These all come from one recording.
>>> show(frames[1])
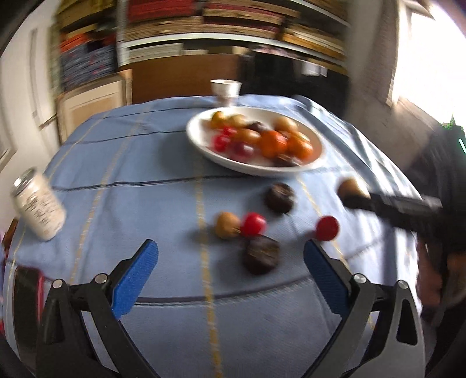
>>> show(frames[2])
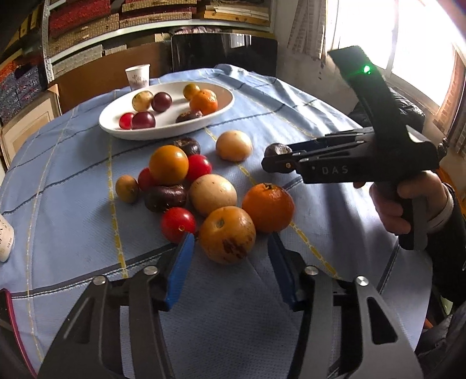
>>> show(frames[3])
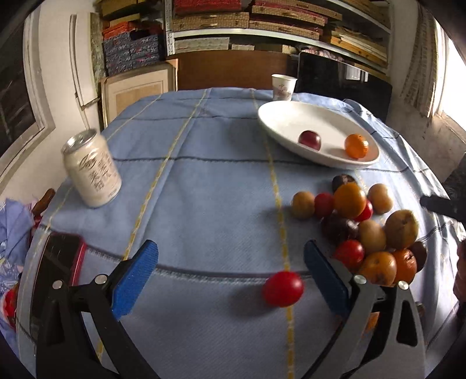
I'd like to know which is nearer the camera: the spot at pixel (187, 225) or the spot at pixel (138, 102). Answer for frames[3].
spot at pixel (187, 225)
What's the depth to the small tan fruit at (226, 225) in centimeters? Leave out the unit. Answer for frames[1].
17.8
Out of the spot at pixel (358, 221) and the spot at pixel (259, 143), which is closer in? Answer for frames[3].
spot at pixel (358, 221)
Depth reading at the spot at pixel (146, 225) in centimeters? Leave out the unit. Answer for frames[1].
19.4
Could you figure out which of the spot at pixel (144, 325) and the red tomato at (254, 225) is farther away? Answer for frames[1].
red tomato at (254, 225)
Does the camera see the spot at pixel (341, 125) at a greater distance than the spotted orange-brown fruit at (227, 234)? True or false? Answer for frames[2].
true
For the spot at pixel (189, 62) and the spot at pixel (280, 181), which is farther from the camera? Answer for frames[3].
spot at pixel (189, 62)
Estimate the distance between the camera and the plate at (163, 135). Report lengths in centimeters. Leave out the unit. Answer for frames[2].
22.3
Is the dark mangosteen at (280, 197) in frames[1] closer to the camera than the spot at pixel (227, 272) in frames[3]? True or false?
false
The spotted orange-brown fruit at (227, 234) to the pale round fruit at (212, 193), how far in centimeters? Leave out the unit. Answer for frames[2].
4.6
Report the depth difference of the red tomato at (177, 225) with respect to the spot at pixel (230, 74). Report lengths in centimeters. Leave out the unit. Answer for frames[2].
-39.0
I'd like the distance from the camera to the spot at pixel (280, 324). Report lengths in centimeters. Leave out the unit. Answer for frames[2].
10.1
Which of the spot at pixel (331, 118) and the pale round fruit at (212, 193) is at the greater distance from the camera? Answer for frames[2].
spot at pixel (331, 118)
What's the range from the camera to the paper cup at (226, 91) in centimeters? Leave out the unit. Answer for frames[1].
43.8
